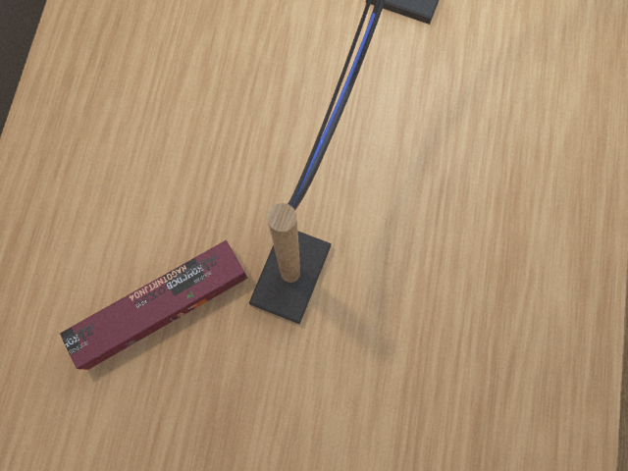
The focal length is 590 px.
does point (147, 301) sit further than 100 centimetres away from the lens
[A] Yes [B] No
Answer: B
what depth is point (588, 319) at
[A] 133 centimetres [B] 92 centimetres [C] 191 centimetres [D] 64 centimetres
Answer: D
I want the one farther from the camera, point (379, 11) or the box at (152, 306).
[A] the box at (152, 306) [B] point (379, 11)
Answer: A
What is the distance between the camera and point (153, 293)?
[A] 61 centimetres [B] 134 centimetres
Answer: A
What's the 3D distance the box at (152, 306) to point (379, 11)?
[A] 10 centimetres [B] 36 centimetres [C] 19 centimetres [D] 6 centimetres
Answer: B
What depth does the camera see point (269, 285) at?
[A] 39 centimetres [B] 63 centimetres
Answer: B
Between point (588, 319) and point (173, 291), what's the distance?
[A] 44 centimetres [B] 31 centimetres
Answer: A
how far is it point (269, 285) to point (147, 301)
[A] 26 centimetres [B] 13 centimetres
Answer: B
